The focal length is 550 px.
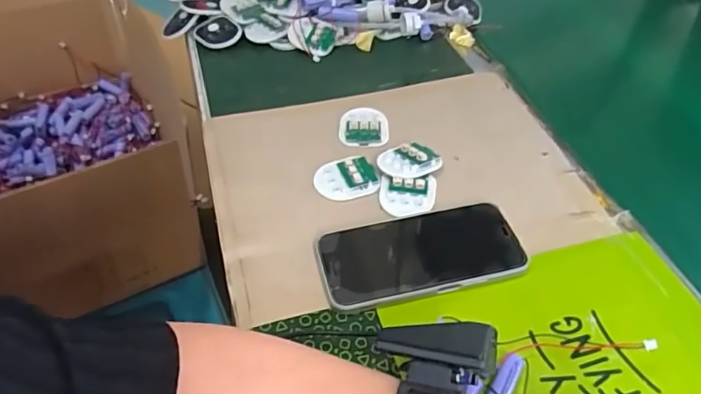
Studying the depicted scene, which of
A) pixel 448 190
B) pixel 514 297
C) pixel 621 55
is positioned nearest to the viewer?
pixel 514 297

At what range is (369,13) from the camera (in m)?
0.681

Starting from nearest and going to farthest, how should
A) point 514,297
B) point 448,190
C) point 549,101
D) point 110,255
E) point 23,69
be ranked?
point 514,297 < point 448,190 < point 110,255 < point 23,69 < point 549,101

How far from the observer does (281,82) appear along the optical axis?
61.6 centimetres

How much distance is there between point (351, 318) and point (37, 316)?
8.28 inches

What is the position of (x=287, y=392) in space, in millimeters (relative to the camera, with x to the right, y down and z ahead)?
(-36, 112, 320)

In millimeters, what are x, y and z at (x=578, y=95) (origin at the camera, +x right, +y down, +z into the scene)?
(470, -211, 1137)

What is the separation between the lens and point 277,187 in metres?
0.511

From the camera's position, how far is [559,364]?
1.283 feet

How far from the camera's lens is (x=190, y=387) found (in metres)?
0.333

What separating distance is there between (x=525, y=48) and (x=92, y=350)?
106.6cm

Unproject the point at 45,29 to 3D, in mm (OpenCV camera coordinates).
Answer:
(-451, -249, 809)

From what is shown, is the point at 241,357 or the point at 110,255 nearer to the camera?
the point at 241,357

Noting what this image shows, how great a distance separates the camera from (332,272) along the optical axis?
432 mm

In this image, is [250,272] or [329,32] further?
[329,32]

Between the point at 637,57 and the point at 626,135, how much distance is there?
0.483ft

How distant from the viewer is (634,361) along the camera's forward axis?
15.61 inches

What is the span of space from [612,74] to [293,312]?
0.921 meters

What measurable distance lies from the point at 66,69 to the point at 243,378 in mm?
716

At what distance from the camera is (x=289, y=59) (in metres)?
0.664

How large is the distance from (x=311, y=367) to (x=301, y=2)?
0.500m

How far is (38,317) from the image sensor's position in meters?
0.287

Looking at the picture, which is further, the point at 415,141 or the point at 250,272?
the point at 415,141
